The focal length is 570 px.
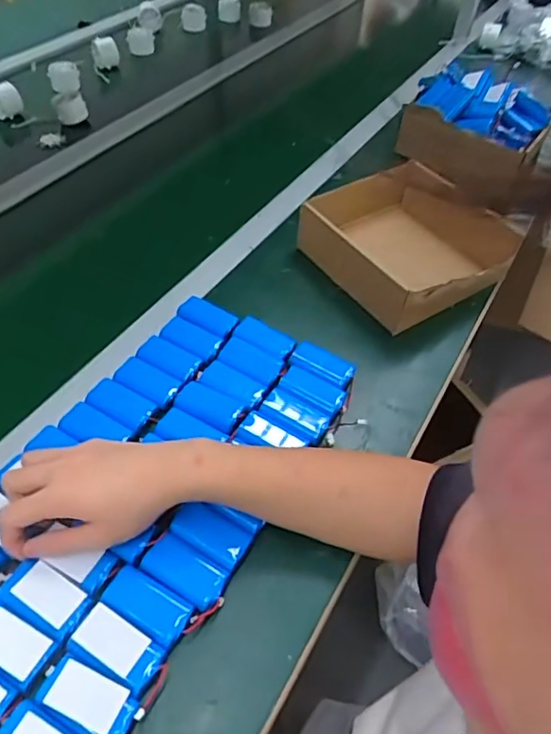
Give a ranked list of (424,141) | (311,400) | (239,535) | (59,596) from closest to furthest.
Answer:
(59,596), (239,535), (311,400), (424,141)

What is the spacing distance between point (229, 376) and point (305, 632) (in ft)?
0.83

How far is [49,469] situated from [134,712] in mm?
186

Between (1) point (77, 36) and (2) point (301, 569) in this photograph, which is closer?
(2) point (301, 569)

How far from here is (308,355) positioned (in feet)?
2.02

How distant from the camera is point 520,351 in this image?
1.29 m

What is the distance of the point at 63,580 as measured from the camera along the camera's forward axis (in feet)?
1.46

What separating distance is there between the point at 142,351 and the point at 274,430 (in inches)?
6.54

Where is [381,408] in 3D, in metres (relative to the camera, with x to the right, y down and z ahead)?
(0.111, 0.043, 0.598)

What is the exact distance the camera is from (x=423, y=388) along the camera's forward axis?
0.63 metres

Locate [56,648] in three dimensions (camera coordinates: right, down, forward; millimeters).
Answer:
(-160, 206, 417)

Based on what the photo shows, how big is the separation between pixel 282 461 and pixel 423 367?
256 millimetres

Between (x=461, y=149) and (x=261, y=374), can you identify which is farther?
(x=461, y=149)

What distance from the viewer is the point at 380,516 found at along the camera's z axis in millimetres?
478

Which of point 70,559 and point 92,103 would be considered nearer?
point 70,559

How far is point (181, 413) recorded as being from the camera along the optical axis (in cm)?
55.3

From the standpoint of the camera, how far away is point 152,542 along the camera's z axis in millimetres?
474

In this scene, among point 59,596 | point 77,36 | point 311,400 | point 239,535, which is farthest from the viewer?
point 77,36

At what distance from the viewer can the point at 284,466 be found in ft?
1.54

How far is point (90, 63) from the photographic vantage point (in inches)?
42.77

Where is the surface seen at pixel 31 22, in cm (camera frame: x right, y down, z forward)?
(-64.0, -90.6, 149.4)

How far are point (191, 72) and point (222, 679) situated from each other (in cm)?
147.9

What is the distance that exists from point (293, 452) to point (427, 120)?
56.2 cm
